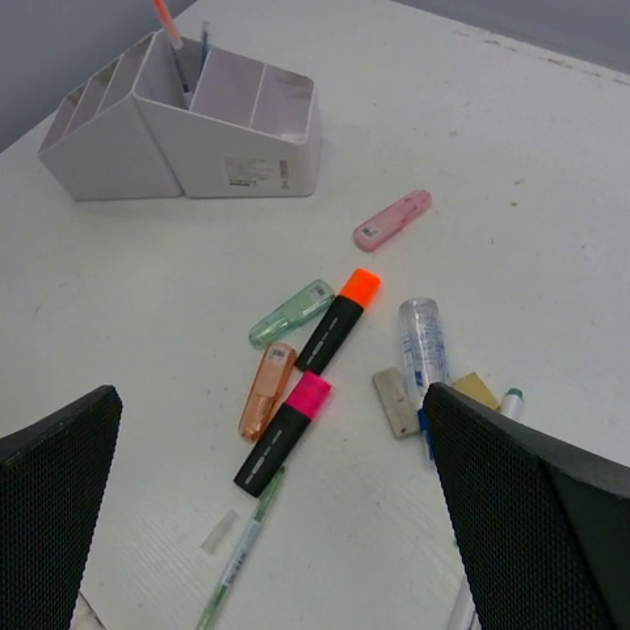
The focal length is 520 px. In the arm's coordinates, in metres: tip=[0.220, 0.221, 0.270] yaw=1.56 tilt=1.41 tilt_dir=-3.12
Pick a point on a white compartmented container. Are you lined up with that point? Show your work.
White compartmented container: at (229, 164)
Going straight down, the gripper lands at: (354, 526)
Error right in the picture ≈ -0.092 m
Error up in the picture ≈ 0.327 m
Picture right, in the arm's axes = (cos(yaw), sin(yaw)) = (cos(1.56), sin(1.56)) = (0.011, 1.000)
Picture up, in the arm's axes = (-sin(yaw), cos(yaw)) = (-1.000, 0.011)
Move = error right * picture right + error up * picture up = -0.092 * (0.011, 1.000) + 0.327 * (-1.000, 0.011) = (-0.328, -0.088) m
Goal = tip + move = (0.220, 0.221) + (-0.328, -0.088) = (-0.108, 0.133) m
Distance to move = sqrt((-0.328)^2 + (-0.088)^2) = 0.340 m
Lined up (within 0.02 m)? 0.340 >= 0.02, so no
